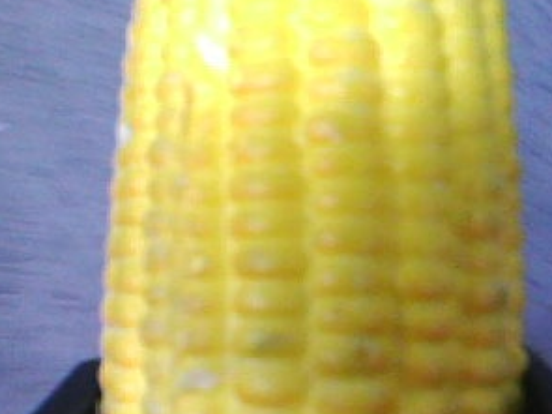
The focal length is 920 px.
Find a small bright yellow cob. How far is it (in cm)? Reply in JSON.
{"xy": [313, 310], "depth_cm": 8.9}
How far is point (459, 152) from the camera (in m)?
0.10
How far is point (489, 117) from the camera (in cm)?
10.1
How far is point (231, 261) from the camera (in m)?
0.09
